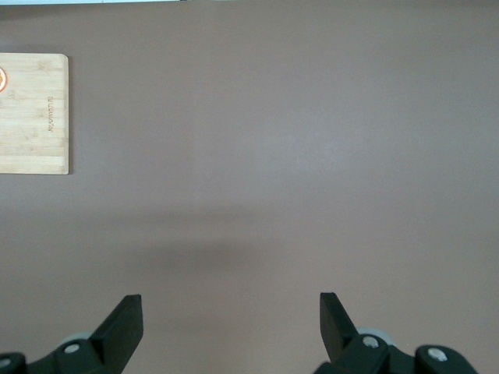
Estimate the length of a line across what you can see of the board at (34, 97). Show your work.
Actual span ≈ 23.7 cm
Edge pixels: (34, 54), (34, 173)
Apparent span = 173 − 54 = 119 px
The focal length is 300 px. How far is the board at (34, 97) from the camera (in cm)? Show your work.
Distance = focal length × actual span / apparent span = 300 × 23.7 / 119 = 59.7 cm
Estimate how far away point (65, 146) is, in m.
0.607
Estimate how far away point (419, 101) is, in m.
0.589
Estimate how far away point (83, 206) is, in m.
0.620
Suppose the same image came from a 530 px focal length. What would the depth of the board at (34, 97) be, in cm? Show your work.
Distance = focal length × actual span / apparent span = 530 × 23.7 / 119 = 105.6 cm
